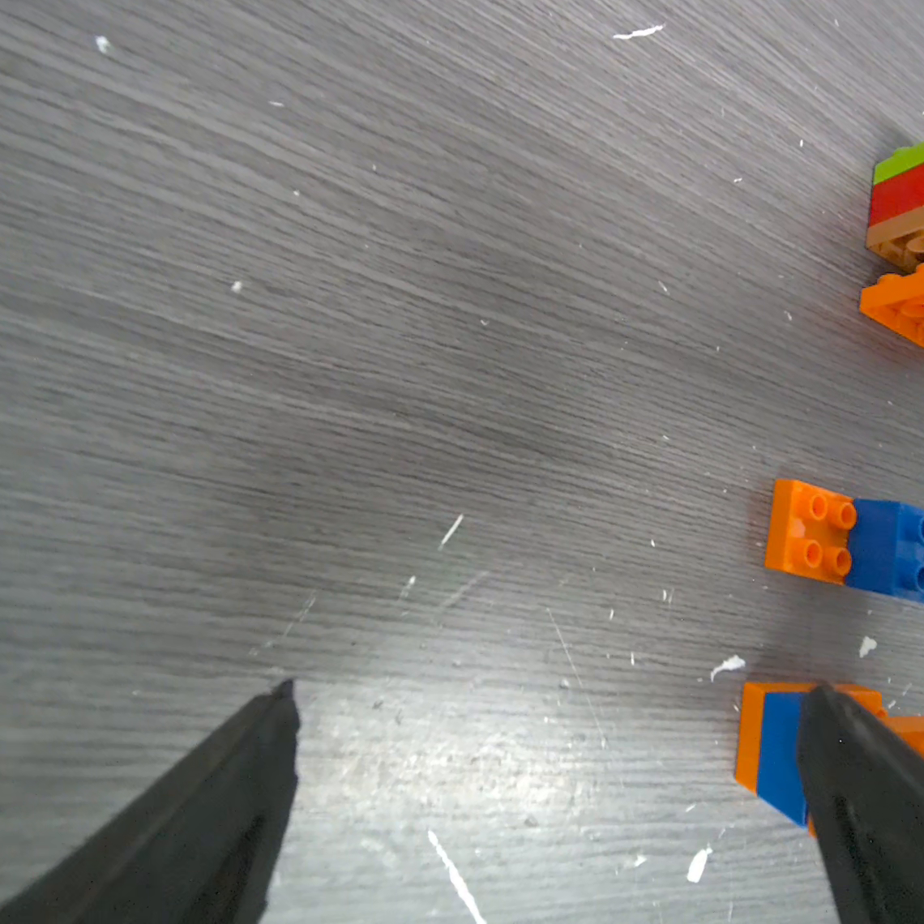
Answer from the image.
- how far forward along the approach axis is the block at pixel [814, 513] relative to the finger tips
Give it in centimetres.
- roughly 10.1 cm
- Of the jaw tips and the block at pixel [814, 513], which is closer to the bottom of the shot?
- the jaw tips
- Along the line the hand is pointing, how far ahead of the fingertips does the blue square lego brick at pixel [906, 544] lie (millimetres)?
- roughly 93 mm
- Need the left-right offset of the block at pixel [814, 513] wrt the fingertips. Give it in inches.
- right by 4.0 in
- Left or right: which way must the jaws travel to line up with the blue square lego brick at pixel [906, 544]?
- right
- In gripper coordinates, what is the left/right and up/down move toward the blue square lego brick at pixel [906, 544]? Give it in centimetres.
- right by 13.1 cm, down by 3.7 cm
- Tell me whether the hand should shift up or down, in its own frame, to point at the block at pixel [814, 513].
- down
